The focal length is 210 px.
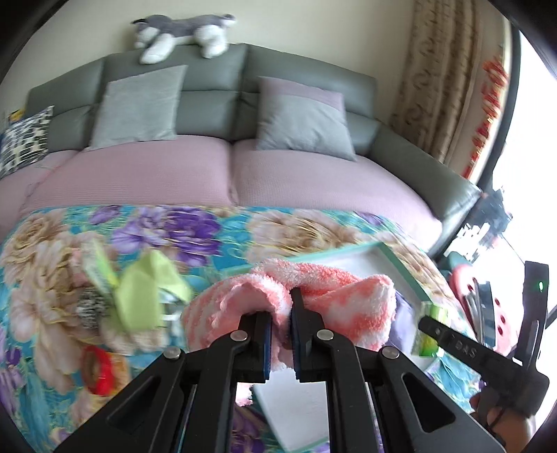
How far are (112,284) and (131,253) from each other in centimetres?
13.4

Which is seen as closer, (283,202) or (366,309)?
(366,309)

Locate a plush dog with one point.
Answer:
[181, 31]

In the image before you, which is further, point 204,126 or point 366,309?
point 204,126

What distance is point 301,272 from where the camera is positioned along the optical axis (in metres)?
0.121

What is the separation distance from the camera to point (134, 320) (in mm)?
151

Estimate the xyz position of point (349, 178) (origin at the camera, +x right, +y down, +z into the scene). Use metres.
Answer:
(0.233, -0.201, 0.649)

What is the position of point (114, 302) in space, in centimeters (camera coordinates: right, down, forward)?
(-17.8, 6.8, 17.5)

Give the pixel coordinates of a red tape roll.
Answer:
[93, 369]

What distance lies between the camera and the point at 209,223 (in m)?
0.371

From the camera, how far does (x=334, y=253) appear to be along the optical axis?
1.101ft

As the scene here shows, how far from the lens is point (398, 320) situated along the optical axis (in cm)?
25.0

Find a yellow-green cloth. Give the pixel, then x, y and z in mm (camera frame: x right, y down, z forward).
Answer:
(146, 292), at (-132, 53, 182)

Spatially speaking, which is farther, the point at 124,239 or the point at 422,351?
the point at 124,239

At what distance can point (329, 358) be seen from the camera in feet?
0.226

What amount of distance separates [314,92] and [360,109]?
15.44 inches

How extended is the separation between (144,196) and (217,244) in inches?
9.26

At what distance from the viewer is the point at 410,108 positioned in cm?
111.0

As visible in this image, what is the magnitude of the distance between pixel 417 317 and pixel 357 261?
0.149 m

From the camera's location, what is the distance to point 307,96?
2.425 ft
